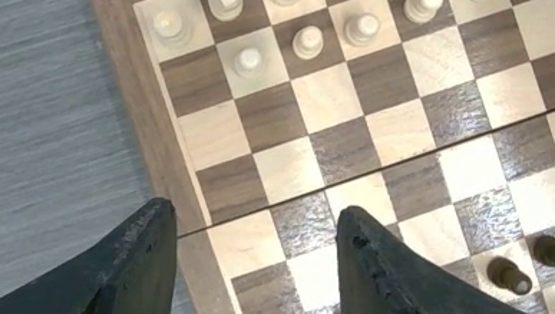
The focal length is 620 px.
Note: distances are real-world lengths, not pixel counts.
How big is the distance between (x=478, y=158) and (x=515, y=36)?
0.218 ft

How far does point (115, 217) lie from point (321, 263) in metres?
0.117

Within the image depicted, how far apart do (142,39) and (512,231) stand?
0.715ft

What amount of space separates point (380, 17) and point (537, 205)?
12.8cm

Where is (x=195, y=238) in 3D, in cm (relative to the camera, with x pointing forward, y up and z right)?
(32.2, -4.2, -4.3)

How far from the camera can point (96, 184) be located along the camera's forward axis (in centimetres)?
34.4

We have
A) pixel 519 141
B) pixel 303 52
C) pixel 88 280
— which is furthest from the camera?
pixel 519 141

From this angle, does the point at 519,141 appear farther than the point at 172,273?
Yes

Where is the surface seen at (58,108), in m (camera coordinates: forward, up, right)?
(0.341, 0.027, -0.122)

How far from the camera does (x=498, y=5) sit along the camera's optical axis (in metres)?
0.323

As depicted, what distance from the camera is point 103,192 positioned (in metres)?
0.345

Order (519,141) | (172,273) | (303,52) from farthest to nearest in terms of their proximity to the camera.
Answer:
(519,141), (303,52), (172,273)

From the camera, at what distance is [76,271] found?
0.096m

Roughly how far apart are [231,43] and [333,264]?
126 millimetres

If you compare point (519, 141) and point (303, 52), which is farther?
point (519, 141)

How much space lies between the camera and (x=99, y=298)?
0.278ft

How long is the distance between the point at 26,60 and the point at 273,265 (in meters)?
0.177

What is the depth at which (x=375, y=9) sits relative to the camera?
1.055ft

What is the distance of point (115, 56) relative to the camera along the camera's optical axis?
0.317 meters

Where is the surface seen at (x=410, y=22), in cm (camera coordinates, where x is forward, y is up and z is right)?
(32.2, 7.0, 6.9)

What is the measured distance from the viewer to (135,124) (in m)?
0.318

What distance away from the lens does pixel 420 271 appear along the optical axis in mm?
97
